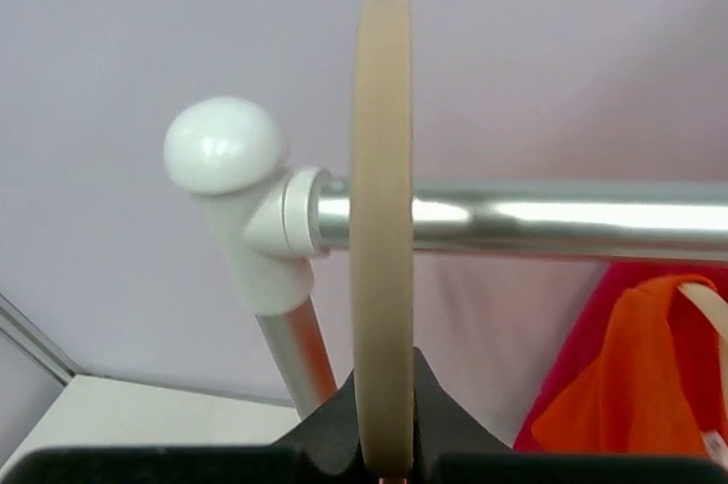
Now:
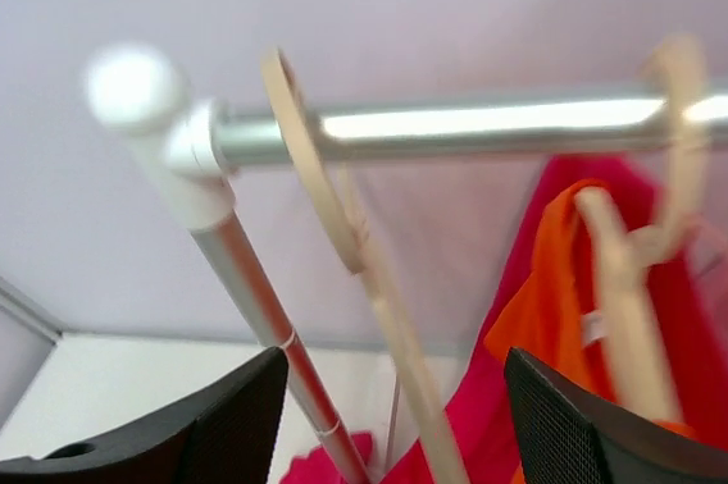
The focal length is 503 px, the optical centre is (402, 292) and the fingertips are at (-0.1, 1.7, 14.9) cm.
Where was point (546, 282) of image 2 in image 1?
[621, 378]
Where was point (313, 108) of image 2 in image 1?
[421, 188]
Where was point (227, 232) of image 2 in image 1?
[298, 315]
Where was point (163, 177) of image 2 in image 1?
[236, 248]
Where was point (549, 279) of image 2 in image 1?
[626, 376]
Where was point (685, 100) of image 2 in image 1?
out of view
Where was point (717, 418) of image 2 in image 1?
out of view
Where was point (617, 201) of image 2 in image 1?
out of view
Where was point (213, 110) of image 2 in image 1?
[315, 184]
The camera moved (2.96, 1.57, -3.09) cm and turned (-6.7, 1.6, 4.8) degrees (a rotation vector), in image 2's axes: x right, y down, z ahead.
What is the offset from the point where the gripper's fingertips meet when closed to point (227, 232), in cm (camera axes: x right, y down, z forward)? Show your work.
In image 1: (298, 315)
Lens distortion: small
Without the rotation = (298, 315) rotated by (6.7, -1.6, -4.8) degrees = (283, 265)
Shift in x = 283 - 227 = 56 px
Pixels from centre = 283 - 402 = -119 px
Depth = (focal length * move right - pixels from centre * move ahead) / shift = (503 * 2.96 - (-119) * (-3.09)) / 56 = (1488.88 - 367.71) / 56 = 1121.17 / 56 = 20.0 cm
Right of the camera = (x - centre x) * depth / focal length = (227 - 402) * 20.0 / 503 = -7.0 cm
Down from the camera = (y - centre y) * depth / focal length = (232 - 292) * 20.0 / 503 = -2.4 cm
Offset = (right, down, depth) - fingertips = (-7.0, -2.4, 20.0) - (-0.1, 1.7, 14.9) = (-6.9, -4.1, 5.1) cm
Between the fingers? no
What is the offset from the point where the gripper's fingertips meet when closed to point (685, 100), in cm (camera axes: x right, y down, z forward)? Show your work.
In image 1: out of view, so can't triangulate
Estimated depth ≈ 13.4 cm
Right of the camera ≈ 7.7 cm
Down from the camera ≈ -5.2 cm
Offset = (right, down, depth) - fingertips = (7.7, -5.2, 13.4) - (-0.1, 1.7, 14.9) = (7.8, -6.9, -1.5) cm
Between the fingers? no
